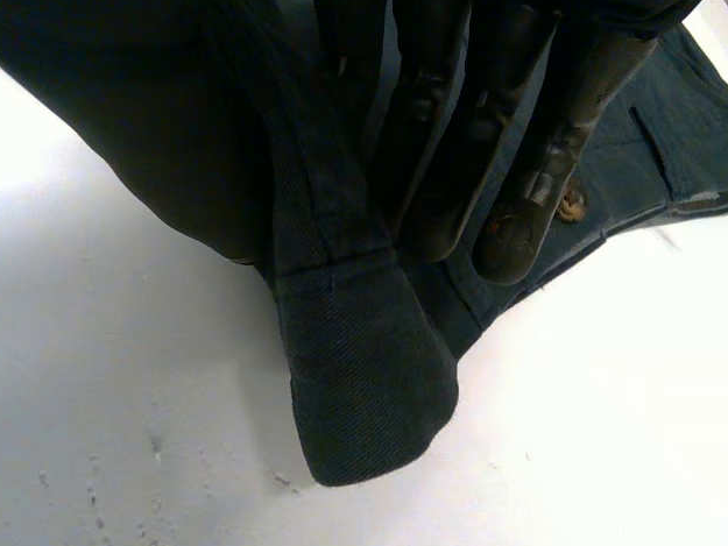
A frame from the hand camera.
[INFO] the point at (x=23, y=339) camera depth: 108 millimetres
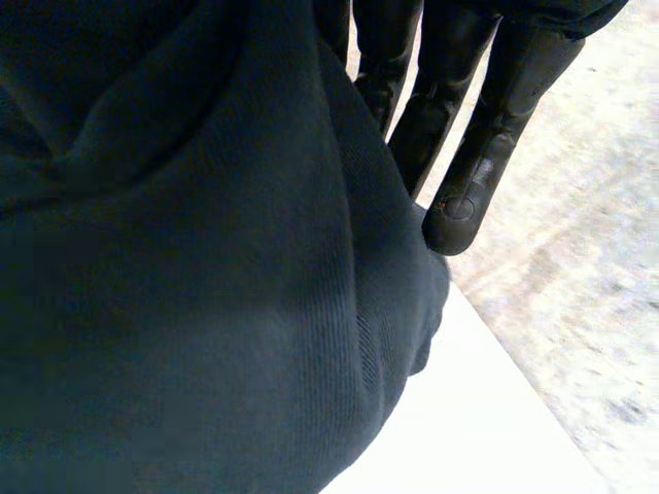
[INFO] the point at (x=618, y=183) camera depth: 494 millimetres
